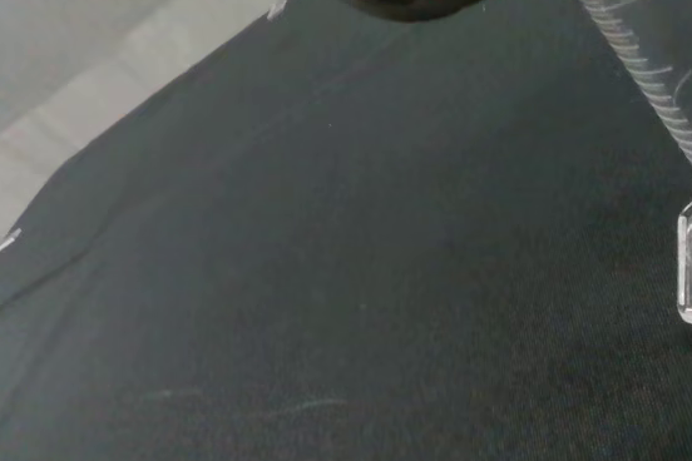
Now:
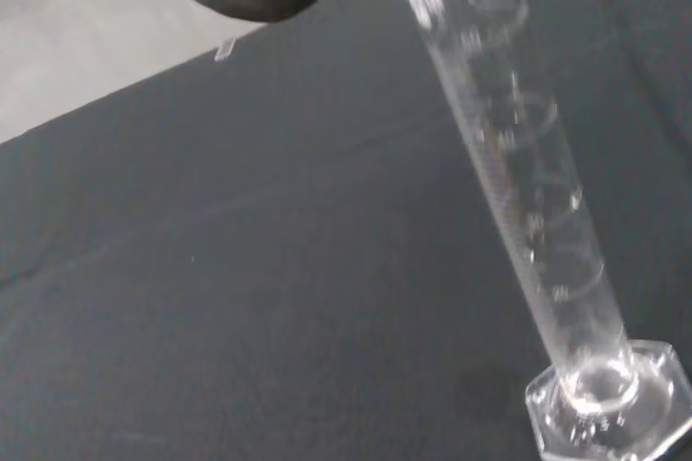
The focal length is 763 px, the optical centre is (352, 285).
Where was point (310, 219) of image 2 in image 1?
[368, 120]
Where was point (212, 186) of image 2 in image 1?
[261, 125]
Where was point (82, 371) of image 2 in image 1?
[116, 338]
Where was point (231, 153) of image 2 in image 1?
[282, 90]
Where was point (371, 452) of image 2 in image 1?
[459, 350]
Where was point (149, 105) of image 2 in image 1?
[204, 80]
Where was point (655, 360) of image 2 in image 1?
out of view
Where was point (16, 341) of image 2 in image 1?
[58, 325]
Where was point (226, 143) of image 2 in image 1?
[277, 83]
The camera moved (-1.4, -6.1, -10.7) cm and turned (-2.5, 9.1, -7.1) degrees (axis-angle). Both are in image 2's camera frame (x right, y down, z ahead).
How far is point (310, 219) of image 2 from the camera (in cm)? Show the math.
Match in image 1: (368, 120)
Lens distortion: small
With the camera's turn undone = (368, 120) rotated by (2.5, -9.1, 7.1) degrees = (269, 79)
Parallax in y = 79 - 219 = -140 px
Pixels from centre = 79 - 285 = -206 px
Depth = (focal length * move down - pixels from centre * move ahead) / parallax = (763 * (-6.1) - (-206) * (-10.7)) / (-140) = (-4654.3 - 2204.2) / (-140) = -6858.5 / (-140) = 49.0 cm
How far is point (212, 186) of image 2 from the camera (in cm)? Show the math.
Match in image 1: (261, 125)
Lens distortion: small
With the camera's turn undone = (261, 125) rotated by (2.5, -9.1, 7.1) degrees = (157, 66)
Parallax in y = 66 - 186 = -120 px
Pixels from centre = 66 - 285 = -219 px
Depth = (focal length * move down - pixels from centre * move ahead) / parallax = (763 * (-6.1) - (-219) * (-10.7)) / (-120) = (-4654.3 - 2343.3) / (-120) = -6997.6 / (-120) = 58.3 cm
